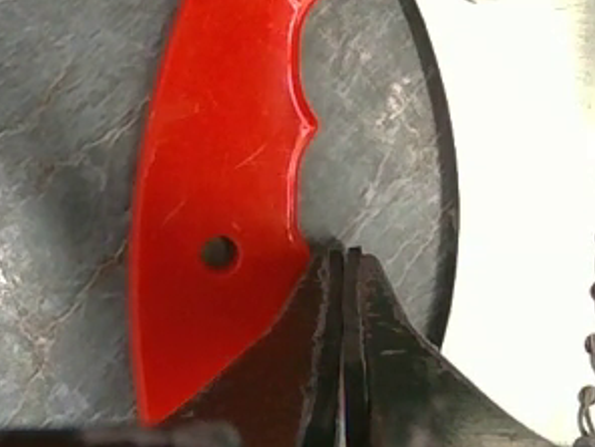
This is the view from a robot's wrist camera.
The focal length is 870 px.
From where the picture was taken, the spot at [310, 383] is about 92 millimetres away.
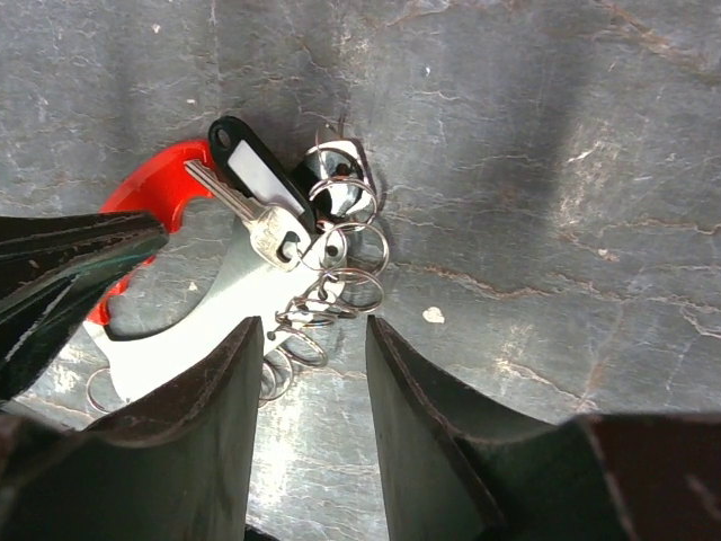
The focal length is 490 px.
From where the picture was taken, the spot at [251, 77] is about 157 millimetres away.
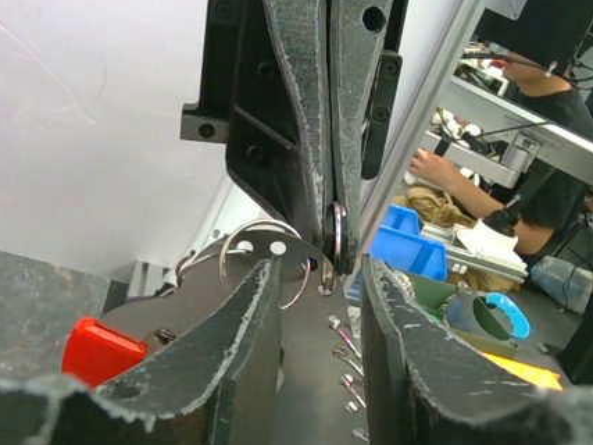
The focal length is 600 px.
From where the picture was taken, the spot at [439, 123] is about 1020 millimetres away.
